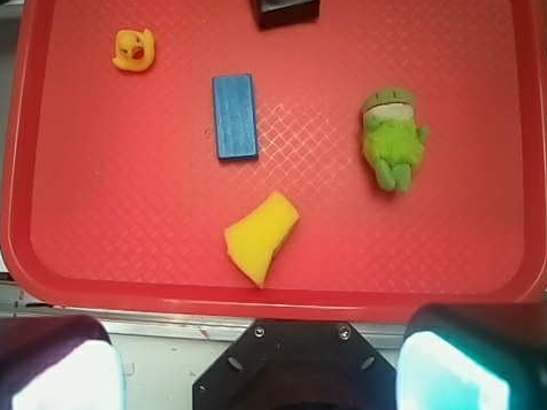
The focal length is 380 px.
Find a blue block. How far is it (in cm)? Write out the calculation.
Position in the image: (236, 117)
Edges: (231, 74), (238, 158)
Size in the image = √((238 − 231)² + (158 − 74)²) = 84 px
Physical size ≈ 6.4 cm
Distance from the camera = focal length × physical size / size in the image = 380 × 6.4 / 84 = 29.0 cm
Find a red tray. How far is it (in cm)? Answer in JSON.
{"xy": [277, 265], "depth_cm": 28.0}
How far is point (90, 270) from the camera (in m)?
0.287
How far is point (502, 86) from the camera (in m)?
0.287
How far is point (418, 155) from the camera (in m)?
0.256
